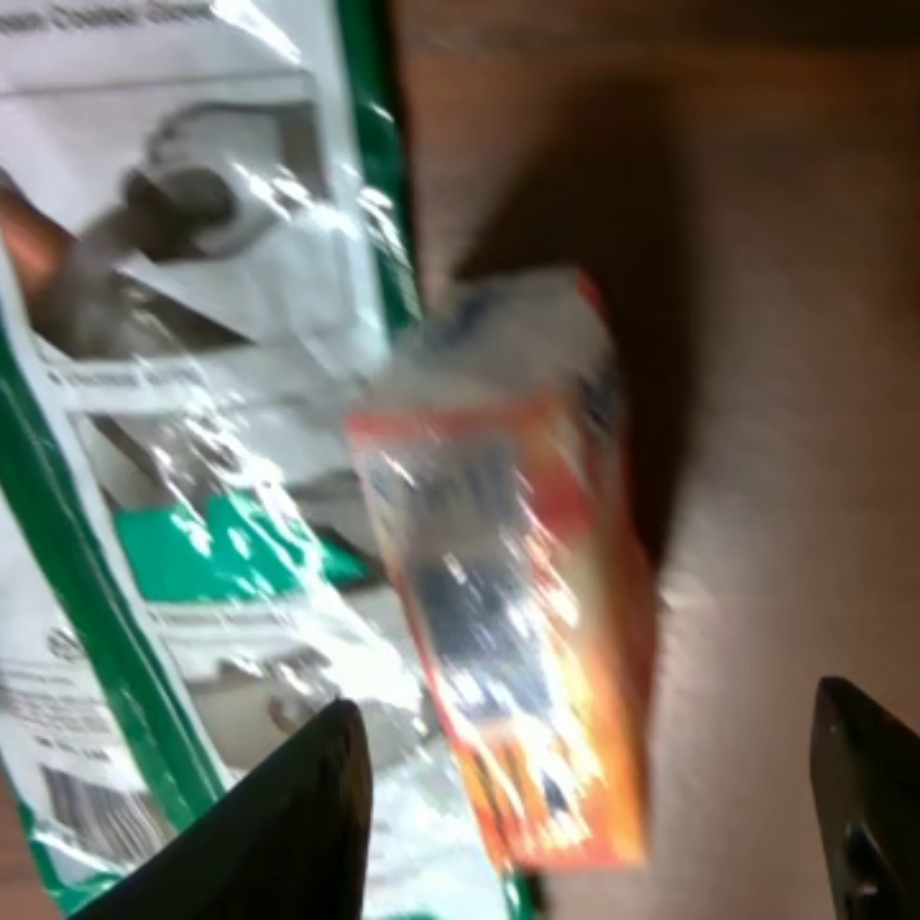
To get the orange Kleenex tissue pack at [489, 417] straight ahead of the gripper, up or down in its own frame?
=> Up
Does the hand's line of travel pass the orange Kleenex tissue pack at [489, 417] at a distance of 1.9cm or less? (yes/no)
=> No
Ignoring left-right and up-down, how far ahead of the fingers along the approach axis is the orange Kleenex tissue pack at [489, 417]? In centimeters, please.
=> Roughly 0.8cm
